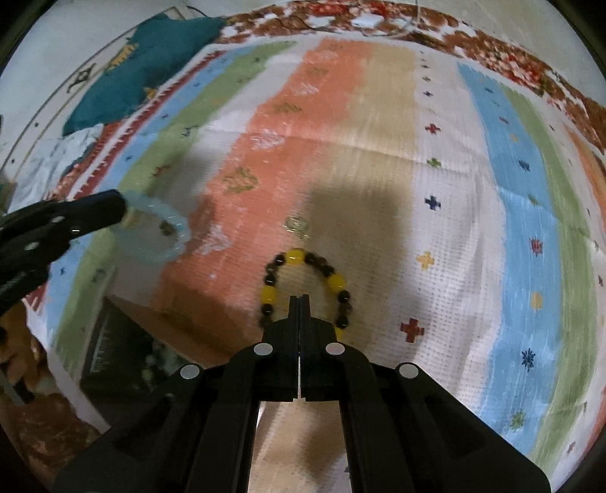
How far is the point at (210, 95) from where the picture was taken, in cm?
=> Roughly 33.7 cm.
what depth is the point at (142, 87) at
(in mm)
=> 379 mm or so.
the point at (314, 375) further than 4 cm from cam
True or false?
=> true
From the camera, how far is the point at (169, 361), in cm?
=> Maybe 15.9 cm.
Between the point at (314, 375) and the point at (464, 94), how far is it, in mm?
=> roughly 448 mm
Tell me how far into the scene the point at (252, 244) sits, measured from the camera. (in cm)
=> About 19.9 cm from the camera.
